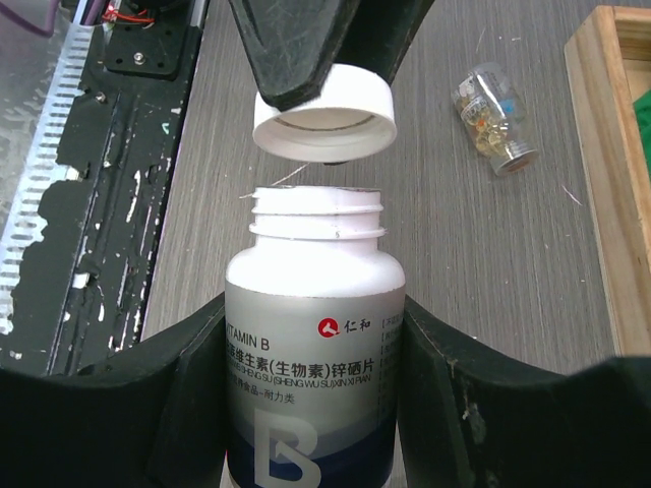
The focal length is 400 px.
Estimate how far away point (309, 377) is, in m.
0.093
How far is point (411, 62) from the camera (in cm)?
41.1
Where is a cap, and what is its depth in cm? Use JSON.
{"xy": [347, 124], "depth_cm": 10.4}
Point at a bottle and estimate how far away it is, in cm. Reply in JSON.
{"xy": [315, 297], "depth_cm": 9.0}
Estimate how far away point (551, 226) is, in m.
0.365
